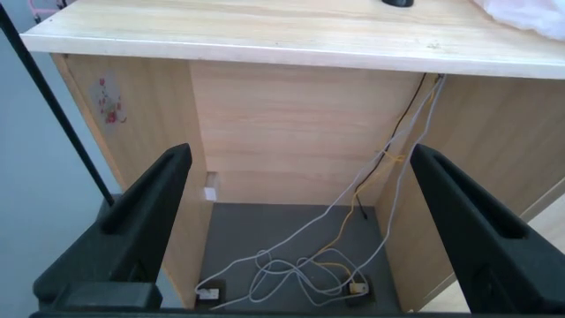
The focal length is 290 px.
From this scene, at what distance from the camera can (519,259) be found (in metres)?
0.076

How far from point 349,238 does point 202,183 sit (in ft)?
2.118

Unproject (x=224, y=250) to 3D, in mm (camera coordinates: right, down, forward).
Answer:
(-228, 339, 1163)

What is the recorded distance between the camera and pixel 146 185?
0.103 m

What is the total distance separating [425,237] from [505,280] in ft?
3.183

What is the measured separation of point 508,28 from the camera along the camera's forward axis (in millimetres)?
419

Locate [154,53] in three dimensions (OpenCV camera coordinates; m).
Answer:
(-0.139, -0.123, 0.316)

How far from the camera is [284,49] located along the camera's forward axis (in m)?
0.318

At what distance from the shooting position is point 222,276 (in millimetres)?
1105

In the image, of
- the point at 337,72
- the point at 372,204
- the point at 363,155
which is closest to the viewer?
the point at 337,72

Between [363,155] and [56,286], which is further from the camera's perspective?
[363,155]

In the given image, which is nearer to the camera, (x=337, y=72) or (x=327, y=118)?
(x=337, y=72)

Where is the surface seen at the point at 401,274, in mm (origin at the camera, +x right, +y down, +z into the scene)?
(447, 407, 1087)

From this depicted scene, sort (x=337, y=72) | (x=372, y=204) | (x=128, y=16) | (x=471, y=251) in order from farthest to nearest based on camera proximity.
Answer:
1. (x=372, y=204)
2. (x=337, y=72)
3. (x=128, y=16)
4. (x=471, y=251)

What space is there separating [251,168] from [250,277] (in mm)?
419

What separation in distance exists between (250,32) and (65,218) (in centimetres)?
127.8

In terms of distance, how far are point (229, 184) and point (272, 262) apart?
1.192 ft

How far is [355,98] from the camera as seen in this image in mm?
935

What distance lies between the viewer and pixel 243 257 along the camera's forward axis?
1.151 meters

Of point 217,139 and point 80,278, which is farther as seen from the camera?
point 217,139

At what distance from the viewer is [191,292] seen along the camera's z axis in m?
0.976

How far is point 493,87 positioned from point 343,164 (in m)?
0.568

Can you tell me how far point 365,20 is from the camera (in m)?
0.395
